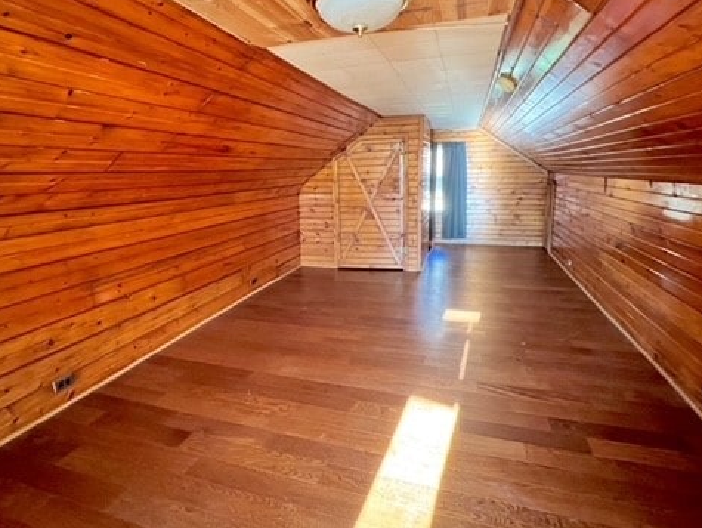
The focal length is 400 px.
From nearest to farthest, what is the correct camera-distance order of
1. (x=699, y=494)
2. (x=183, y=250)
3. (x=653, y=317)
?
(x=699, y=494), (x=653, y=317), (x=183, y=250)

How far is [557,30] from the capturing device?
144 centimetres

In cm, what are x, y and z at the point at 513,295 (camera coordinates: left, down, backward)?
(-178, 33, -441)

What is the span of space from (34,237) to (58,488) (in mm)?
1294

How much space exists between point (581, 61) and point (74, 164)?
238 centimetres

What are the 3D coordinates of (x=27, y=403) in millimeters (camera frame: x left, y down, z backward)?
(1808, 769, -2237)

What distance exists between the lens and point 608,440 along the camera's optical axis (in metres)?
2.09

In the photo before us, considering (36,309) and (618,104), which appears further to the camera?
(36,309)

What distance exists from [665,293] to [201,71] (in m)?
3.16

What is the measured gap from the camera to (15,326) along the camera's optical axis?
216cm

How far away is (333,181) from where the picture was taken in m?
5.45

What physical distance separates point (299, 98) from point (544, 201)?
17.6 feet

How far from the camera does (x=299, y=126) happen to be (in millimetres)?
3379

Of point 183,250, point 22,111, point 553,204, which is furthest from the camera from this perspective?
point 553,204

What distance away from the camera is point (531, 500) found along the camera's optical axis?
1.73m

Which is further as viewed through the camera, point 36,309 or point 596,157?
point 596,157

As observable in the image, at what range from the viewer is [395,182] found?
531cm

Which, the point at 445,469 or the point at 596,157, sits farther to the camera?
the point at 596,157

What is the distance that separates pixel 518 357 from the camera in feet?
9.75

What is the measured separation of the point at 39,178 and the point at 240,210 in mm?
2299

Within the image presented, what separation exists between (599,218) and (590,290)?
789mm

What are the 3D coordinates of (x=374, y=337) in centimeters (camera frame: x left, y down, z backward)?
(-19, 61, -336)

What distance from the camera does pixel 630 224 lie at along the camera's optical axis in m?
3.25
